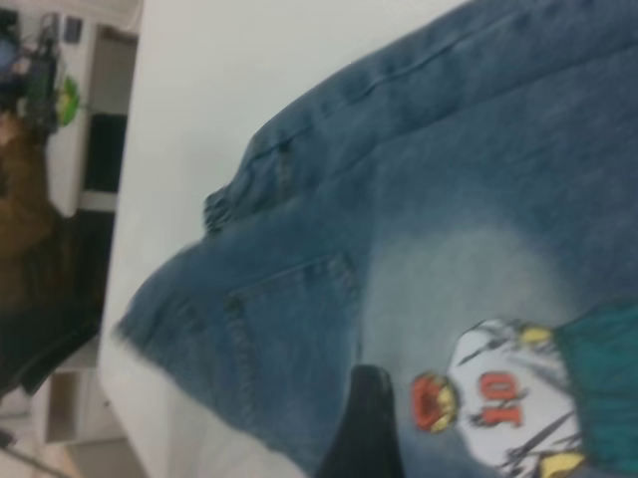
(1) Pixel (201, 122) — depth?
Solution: The depth is 556 millimetres.
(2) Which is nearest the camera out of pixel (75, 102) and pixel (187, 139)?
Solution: Pixel (187, 139) is closer to the camera.
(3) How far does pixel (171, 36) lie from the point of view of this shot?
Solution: Estimated at 625 millimetres.
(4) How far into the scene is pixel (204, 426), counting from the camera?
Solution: Estimated at 518 millimetres.
